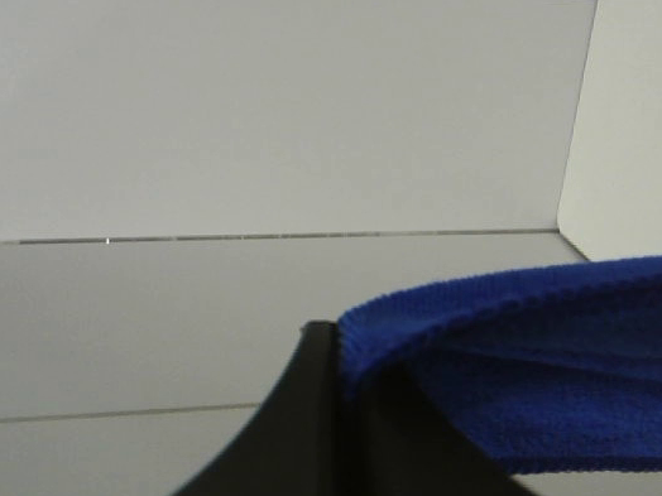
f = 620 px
How far does the camera sit from pixel (172, 259), in centimetres? -> approximately 104.1 centimeters
Along the optical axis, what's the offset from pixel (311, 365) to pixel (403, 4), in centimetres? -> approximately 81.9 centimeters
Is pixel (202, 480) nearer the camera than pixel (449, 56) is? (yes/no) -> yes
How far does pixel (473, 41) lie from the point of view of this shot, in centimetres? -> approximately 95.3 centimeters
For the log: distance between pixel (202, 480) and pixel (172, 259), in centimetres? -> approximately 100.1 centimeters
From this vantage point, how far off is pixel (164, 54), in centimetres? -> approximately 90.6 centimeters
For the log: distance between pixel (311, 365) and pixel (473, 41), in centimetres? -> approximately 94.7 centimeters
